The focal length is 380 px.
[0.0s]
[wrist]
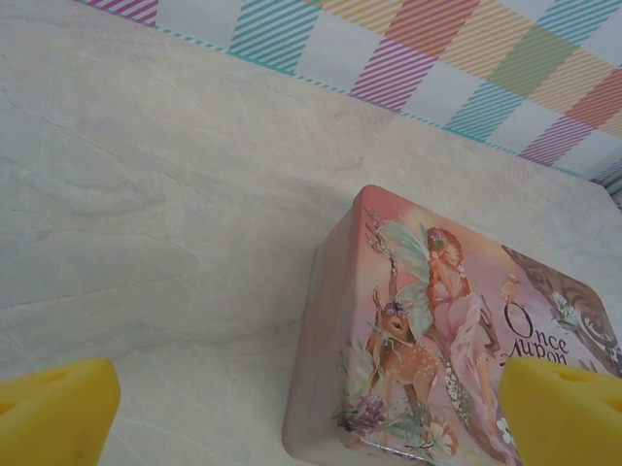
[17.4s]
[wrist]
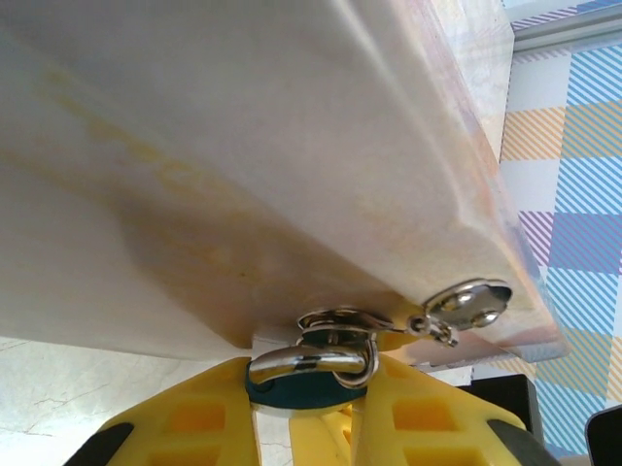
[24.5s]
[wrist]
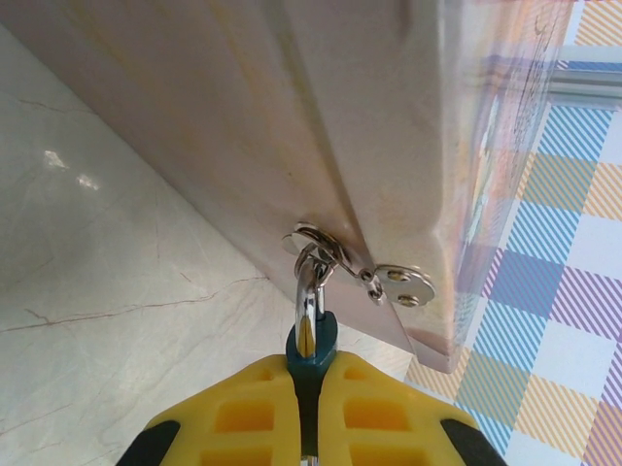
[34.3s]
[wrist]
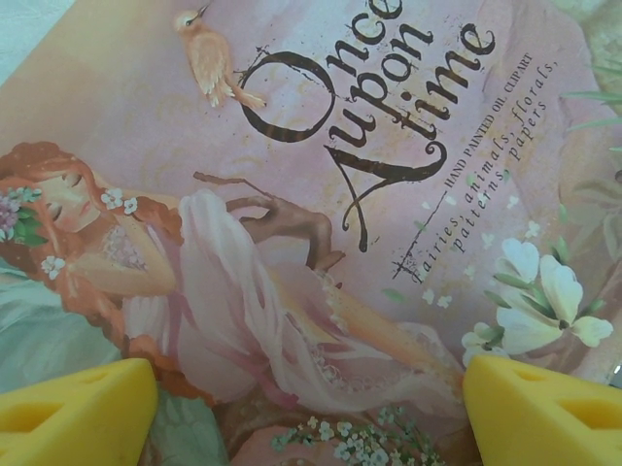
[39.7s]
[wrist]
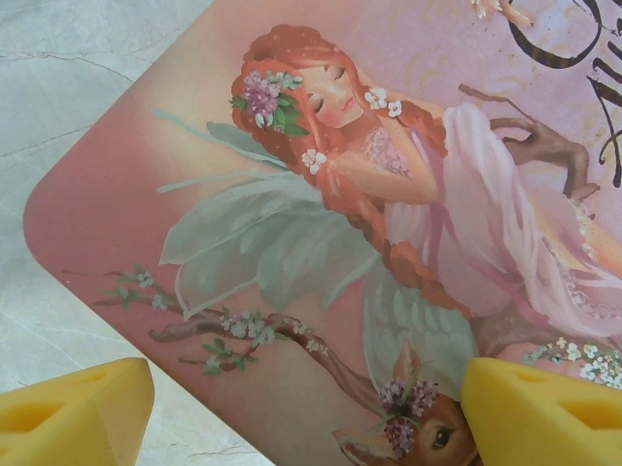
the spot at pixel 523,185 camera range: 10.9 cm
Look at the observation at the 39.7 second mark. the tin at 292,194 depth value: 10.6 cm
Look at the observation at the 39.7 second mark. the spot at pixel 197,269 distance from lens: 10.1 cm
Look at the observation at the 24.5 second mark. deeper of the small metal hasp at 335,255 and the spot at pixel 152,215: the spot at pixel 152,215
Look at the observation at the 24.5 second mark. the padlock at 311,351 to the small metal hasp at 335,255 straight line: 2.1 cm
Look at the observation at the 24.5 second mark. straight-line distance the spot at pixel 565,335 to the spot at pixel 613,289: 9.6 cm
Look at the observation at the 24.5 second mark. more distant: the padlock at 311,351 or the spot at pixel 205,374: the spot at pixel 205,374
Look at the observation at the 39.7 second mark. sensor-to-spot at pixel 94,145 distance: 10.6 cm
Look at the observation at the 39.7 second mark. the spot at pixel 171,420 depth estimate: 16.4 cm
